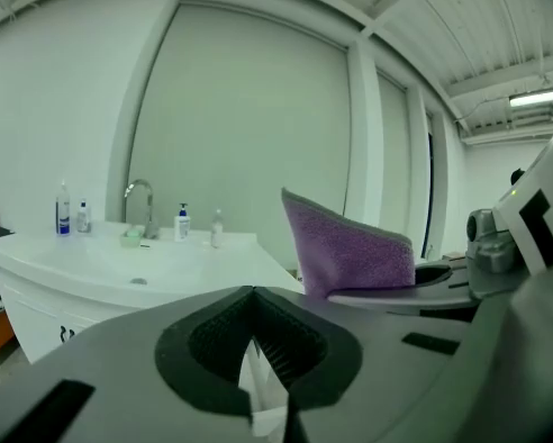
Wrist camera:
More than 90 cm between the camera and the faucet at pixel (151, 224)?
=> no
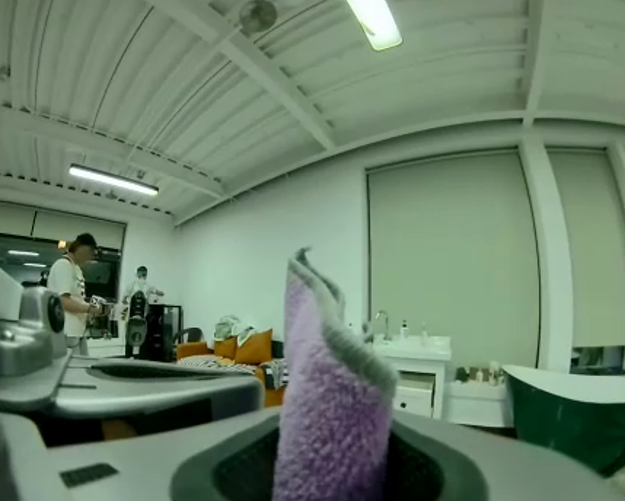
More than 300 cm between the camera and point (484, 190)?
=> no
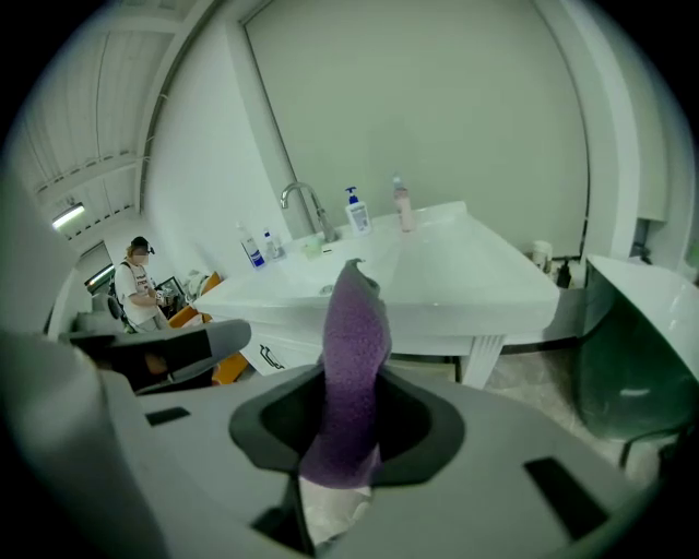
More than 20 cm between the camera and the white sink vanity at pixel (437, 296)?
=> no
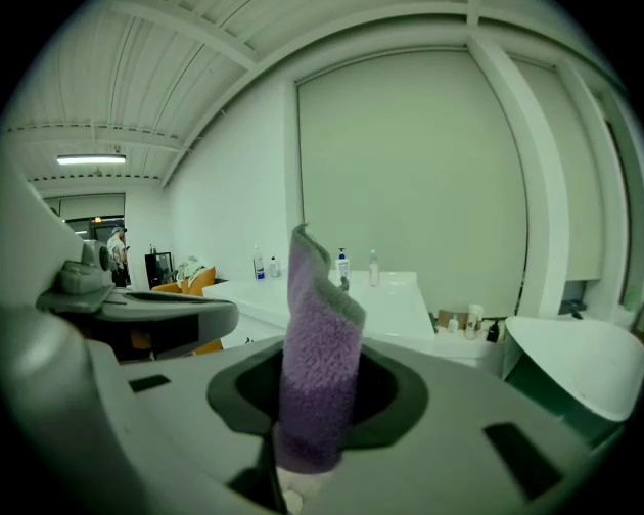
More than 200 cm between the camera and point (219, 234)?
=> no
